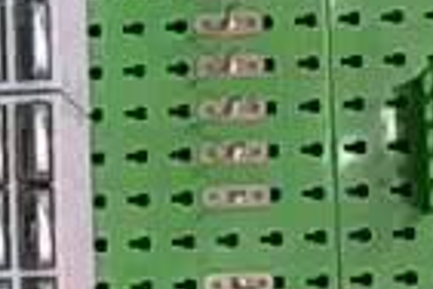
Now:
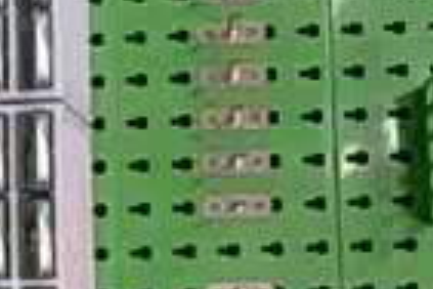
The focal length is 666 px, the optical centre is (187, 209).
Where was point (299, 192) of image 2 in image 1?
[297, 181]
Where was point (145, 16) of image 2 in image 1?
[143, 7]
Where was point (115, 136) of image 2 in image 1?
[113, 127]
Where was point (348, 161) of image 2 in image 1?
[346, 150]
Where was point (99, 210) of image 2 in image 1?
[98, 201]
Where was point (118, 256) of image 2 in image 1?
[117, 247]
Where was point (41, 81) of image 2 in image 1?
[39, 72]
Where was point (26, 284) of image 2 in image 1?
[25, 274]
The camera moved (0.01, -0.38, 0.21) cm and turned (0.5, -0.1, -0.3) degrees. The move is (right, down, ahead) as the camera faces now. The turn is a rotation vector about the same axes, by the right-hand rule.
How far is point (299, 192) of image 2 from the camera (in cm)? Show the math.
In image 1: (297, 181)
Lens distortion: small
Without the rotation = (297, 181) rotated by (-0.5, 0.1, 0.3) degrees = (298, 187)
Parallax in y = 187 - 192 = -5 px, too small to triangulate
Depth by eye: about 75.7 cm
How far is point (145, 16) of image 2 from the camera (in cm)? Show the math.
In image 1: (143, 7)
Lens distortion: small
Without the rotation = (143, 7) rotated by (-0.5, 0.1, 0.3) degrees = (145, 13)
Parallax in y = 13 - 16 = -3 px, too small to triangulate
Depth by eye: about 77.5 cm
